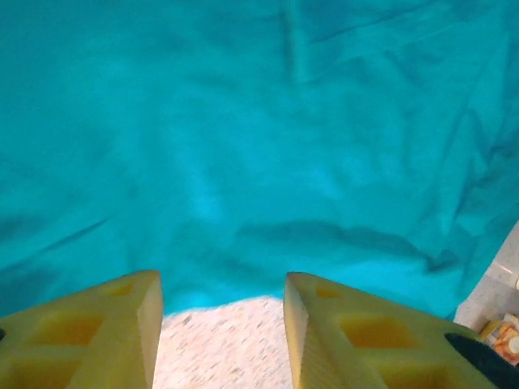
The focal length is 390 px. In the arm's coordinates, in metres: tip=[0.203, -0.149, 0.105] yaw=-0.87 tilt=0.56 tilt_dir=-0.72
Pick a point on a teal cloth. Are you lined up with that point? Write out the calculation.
Teal cloth: pixel (227, 101)
Going straight down, the gripper lands at: (110, 157)
Offset right in the image ~ 0.057 m
Offset up in the image ~ 0.017 m
Image right, in the arm's axes = (cos(yaw), sin(yaw)) = (cos(-0.87), sin(-0.87)) = (0.645, -0.764)
Image up, in the arm's axes = (-sin(yaw), cos(yaw)) = (0.764, 0.645)
Move = offset right * image right + offset up * image up = 0.057 * (0.645, -0.764) + 0.017 * (0.764, 0.645) = (0.050, -0.033) m
New position = tip + move = (0.203, -0.149) + (0.050, -0.033) = (0.253, -0.182) m
Length of the move = sqrt(0.050**2 + (-0.033)**2) = 0.060 m
Lined up (within 0.02 m)? 0.060 >= 0.02, so no
